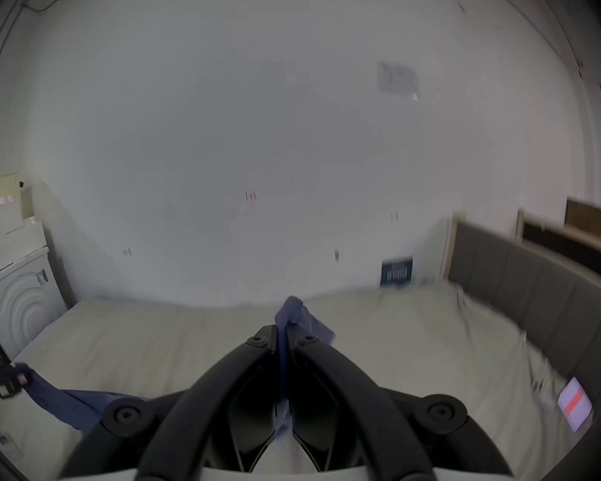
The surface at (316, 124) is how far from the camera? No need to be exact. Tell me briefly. The surface at (316, 124) sits about 76 centimeters away.
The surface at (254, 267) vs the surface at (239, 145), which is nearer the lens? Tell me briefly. The closer one is the surface at (239, 145).
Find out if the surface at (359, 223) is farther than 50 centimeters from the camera Yes
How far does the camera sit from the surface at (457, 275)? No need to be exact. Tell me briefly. Roughly 85 centimeters from the viewpoint.
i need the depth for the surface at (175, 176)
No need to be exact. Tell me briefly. Somewhere near 75 centimeters.
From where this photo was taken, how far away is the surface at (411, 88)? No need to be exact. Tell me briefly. The depth is 75 centimeters.
